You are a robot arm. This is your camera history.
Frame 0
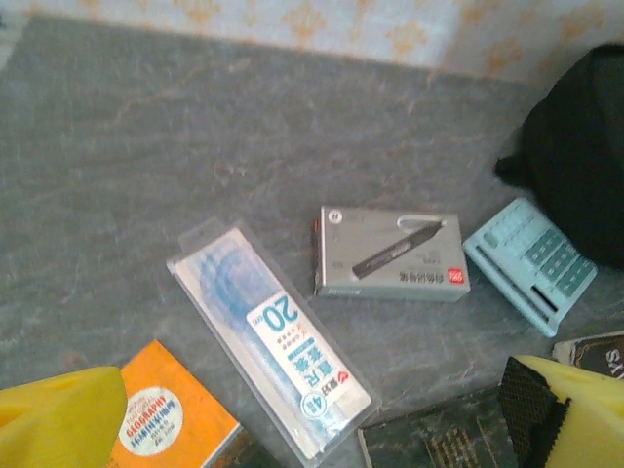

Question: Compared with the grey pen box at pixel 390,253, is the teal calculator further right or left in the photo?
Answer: right

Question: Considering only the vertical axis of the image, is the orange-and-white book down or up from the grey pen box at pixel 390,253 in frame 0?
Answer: down

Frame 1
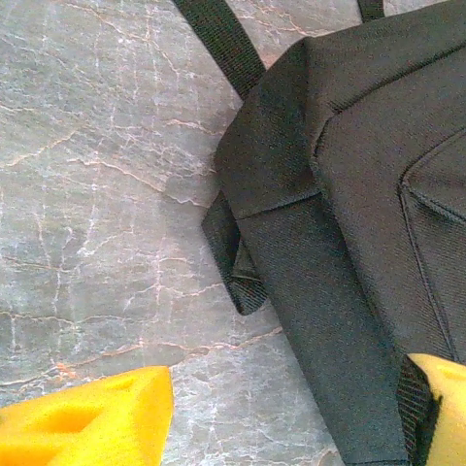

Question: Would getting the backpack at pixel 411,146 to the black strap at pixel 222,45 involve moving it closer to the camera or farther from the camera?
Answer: farther

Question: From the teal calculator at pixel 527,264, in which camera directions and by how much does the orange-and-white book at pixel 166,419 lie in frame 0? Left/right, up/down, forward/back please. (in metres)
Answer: left 0.348 meters; down 0.120 meters; back 0.095 meters

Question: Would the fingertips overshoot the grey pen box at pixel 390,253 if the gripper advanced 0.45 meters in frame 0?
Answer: yes

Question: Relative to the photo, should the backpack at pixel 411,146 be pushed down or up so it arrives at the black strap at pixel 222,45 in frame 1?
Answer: up

